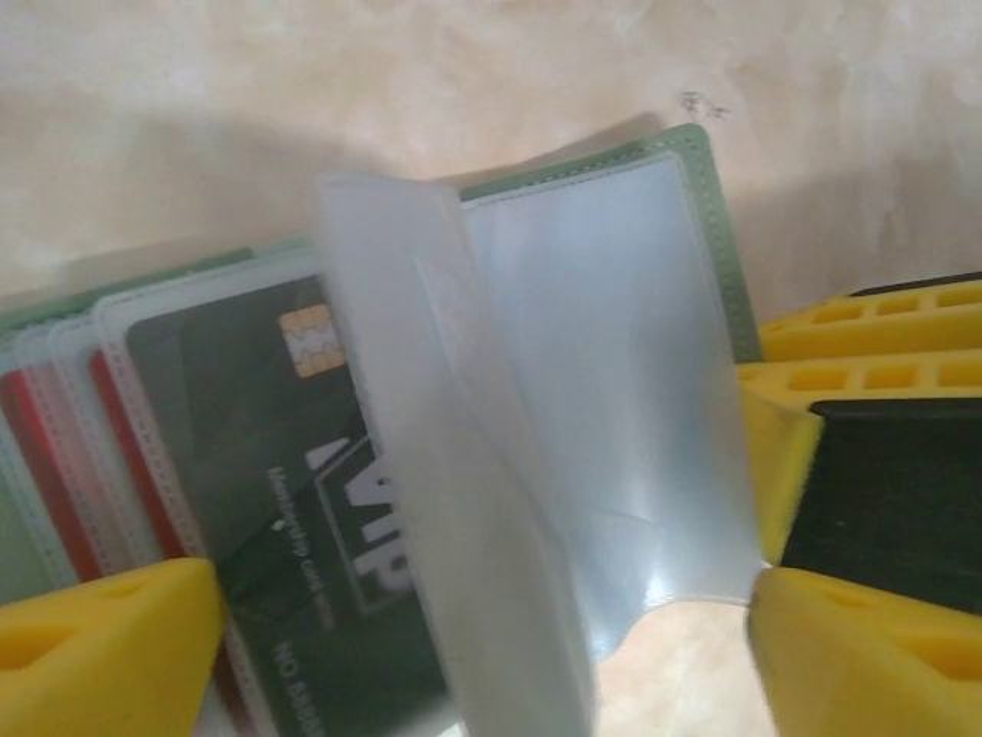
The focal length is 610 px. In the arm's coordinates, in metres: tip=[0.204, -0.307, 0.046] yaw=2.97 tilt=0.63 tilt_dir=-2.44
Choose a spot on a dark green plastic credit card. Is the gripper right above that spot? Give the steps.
Dark green plastic credit card: pixel (263, 462)
Where the gripper would land: (456, 571)
Gap right in the picture ≈ -0.031 m
Gap up in the picture ≈ 0.019 m
Picture right, in the arm's axes = (cos(yaw), sin(yaw)) = (cos(2.97), sin(2.97)) = (-0.985, 0.171)
Picture up, in the arm's axes = (-sin(yaw), cos(yaw)) = (-0.171, -0.985)
Move = gap right × picture right + gap up × picture up = -0.031 × (-0.985, 0.171) + 0.019 × (-0.171, -0.985) = (0.027, -0.024) m
Target = tip + move = (0.204, -0.307) + (0.027, -0.024) = (0.231, -0.331) m
Distance to move = √(0.027² + (-0.024)²) = 0.036 m
Lined up (within 0.02 m)? 0.036 ≥ 0.02, so no
